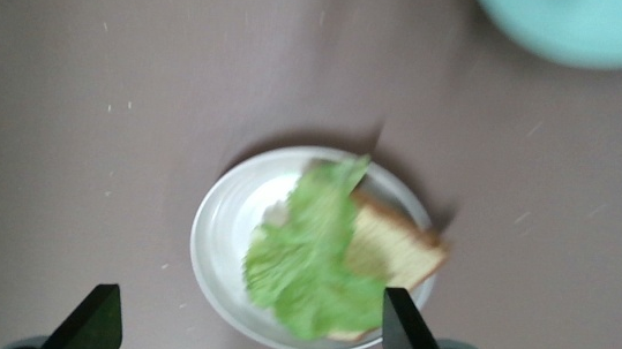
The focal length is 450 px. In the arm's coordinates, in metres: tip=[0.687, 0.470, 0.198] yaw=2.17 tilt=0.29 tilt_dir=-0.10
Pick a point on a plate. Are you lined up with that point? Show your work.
Plate: pixel (231, 210)
Where the gripper would land: (319, 125)
Gap right in the image: about -0.070 m
Gap up in the image: about -0.074 m
Image right, in the arm's axes = (cos(yaw), sin(yaw)) = (cos(2.17), sin(2.17)) = (-0.564, 0.826)
Image up, in the arm's axes = (-sin(yaw), cos(yaw)) = (-0.826, -0.564)
Move = gap right * image right + gap up * image up = -0.070 * (-0.564, 0.826) + (-0.074) * (-0.826, -0.564) = (0.101, -0.016) m
Goal = tip + move = (0.687, 0.470) + (0.101, -0.016) = (0.788, 0.454) m
Distance to move = sqrt(0.101^2 + (-0.016)^2) = 0.102 m
Lined up (within 0.02 m)? 0.102 >= 0.02, so no
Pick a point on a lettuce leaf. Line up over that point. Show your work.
Lettuce leaf: pixel (298, 275)
Where the gripper would land: (319, 125)
Gap right in the image: about -0.011 m
Gap up in the image: about -0.121 m
Image right, in the arm's axes = (cos(yaw), sin(yaw)) = (cos(2.17), sin(2.17)) = (-0.564, 0.826)
Image up, in the arm's axes = (-sin(yaw), cos(yaw)) = (-0.826, -0.564)
Move = gap right * image right + gap up * image up = -0.011 * (-0.564, 0.826) + (-0.121) * (-0.826, -0.564) = (0.106, 0.059) m
Goal = tip + move = (0.687, 0.470) + (0.106, 0.059) = (0.793, 0.529) m
Distance to move = sqrt(0.106^2 + 0.059^2) = 0.121 m
Lined up to begin with (within 0.02 m)? 0.121 >= 0.02, so no
